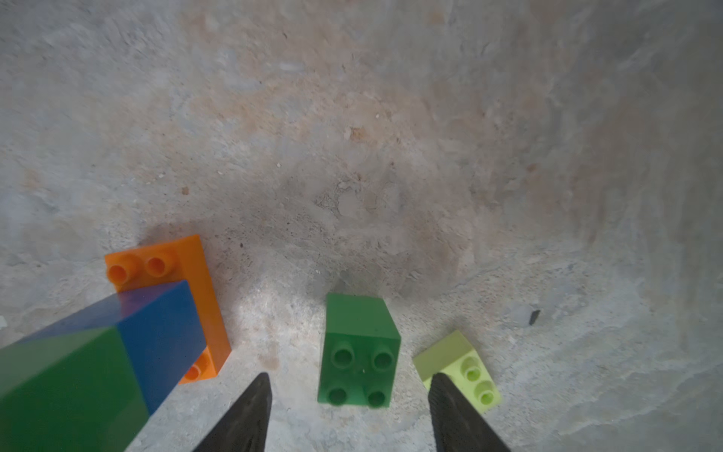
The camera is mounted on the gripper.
(1) how far is the loose green brick off the gripper line vertically in the hand cam
Tell me briefly.
Solution: You need 0.2 cm up.
(2) To get my fingers lined up with the loose green brick, which way and how far do I move sideways? Tell me briefly.
Solution: Should be 0.2 cm right.
(3) Compute the distance along the gripper's forward axis from the finger tips to the loose green brick. Tell me briefly.
Solution: That'd be 1.0 cm.
